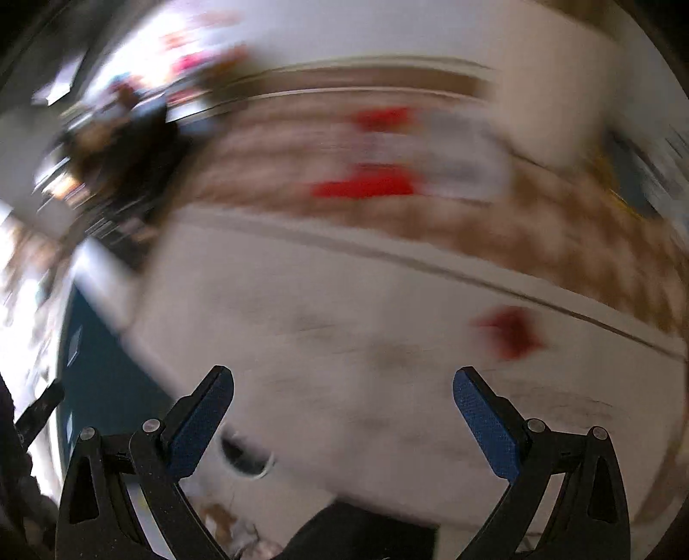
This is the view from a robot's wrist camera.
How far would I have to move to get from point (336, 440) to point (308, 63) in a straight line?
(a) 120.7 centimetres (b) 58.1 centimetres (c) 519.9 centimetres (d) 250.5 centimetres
(b) 58.1 centimetres
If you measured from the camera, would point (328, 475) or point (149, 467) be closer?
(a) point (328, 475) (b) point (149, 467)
(b) point (149, 467)
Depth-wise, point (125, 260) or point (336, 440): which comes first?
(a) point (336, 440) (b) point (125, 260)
(a) point (336, 440)
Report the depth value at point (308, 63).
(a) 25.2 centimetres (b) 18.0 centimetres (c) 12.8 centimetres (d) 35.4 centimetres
(d) 35.4 centimetres
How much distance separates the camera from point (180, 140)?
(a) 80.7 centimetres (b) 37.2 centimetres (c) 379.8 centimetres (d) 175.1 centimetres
(b) 37.2 centimetres
